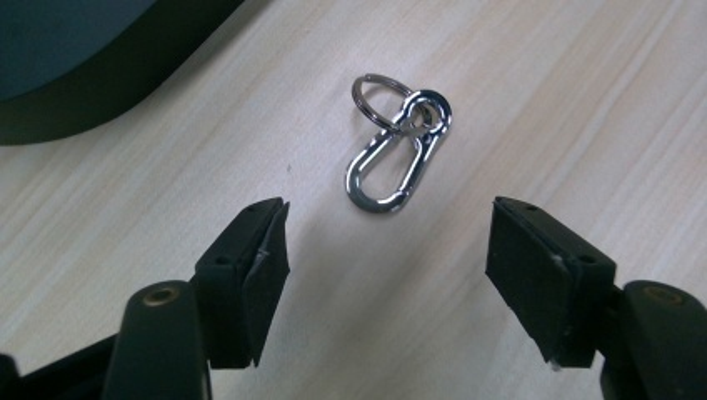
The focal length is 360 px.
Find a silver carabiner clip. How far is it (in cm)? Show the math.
Location: (422, 100)
Edge pixels: (393, 210), (403, 86)
Apparent span = sqrt((403 - 393)**2 + (210 - 86)**2) = 124 px
Actual span ~ 4.7 cm
Depth = focal length * actual span / apparent span = 360 * 4.7 / 124 = 13.6 cm
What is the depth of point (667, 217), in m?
0.133
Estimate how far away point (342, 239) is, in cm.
13.0
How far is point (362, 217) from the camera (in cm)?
13.1
